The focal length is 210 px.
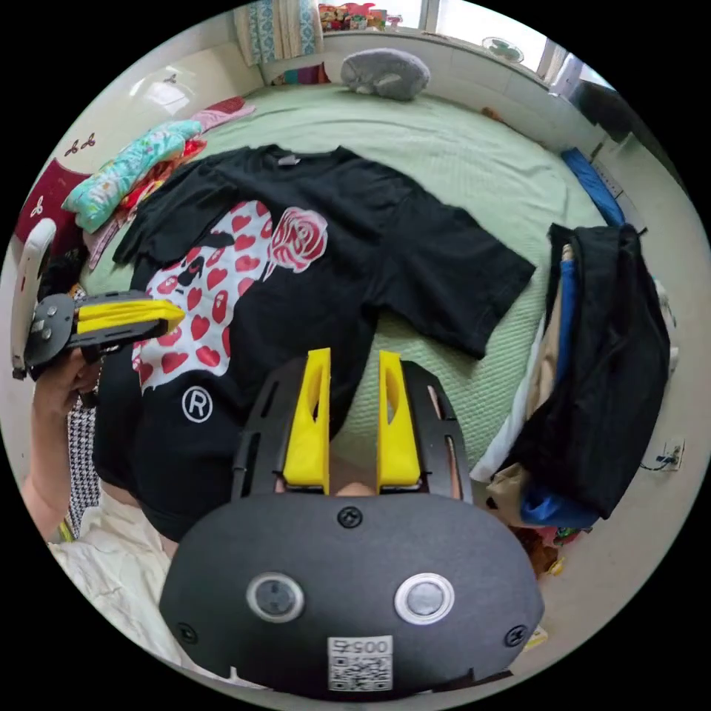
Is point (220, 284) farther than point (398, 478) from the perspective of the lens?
Yes

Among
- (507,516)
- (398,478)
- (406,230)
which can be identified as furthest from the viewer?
(406,230)

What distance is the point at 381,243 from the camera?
0.762 feet

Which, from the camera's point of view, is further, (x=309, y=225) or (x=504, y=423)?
(x=309, y=225)

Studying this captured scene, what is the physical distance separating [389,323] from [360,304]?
3.8 cm

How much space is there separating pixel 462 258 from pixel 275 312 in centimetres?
24.2

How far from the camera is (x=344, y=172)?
27.0cm

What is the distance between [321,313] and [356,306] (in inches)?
1.56

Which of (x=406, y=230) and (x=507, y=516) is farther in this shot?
(x=406, y=230)

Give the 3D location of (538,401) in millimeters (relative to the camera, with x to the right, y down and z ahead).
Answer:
(183, 42, 156)

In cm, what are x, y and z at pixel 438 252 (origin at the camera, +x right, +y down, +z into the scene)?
(10.2, -13.3, 22.7)

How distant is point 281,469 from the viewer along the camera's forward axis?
61 mm

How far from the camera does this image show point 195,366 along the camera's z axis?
8.15 inches

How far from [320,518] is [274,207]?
0.36m

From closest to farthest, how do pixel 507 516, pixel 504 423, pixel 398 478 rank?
1. pixel 398 478
2. pixel 507 516
3. pixel 504 423

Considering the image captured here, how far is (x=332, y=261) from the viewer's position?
0.23 meters

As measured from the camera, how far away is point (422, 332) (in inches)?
8.40

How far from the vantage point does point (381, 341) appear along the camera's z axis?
22.1 cm

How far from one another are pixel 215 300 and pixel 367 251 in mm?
205

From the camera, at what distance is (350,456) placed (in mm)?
233

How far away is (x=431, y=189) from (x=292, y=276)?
0.27m

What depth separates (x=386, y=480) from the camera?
6.0cm

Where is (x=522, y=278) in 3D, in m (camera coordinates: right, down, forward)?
(0.231, -0.112, 0.219)
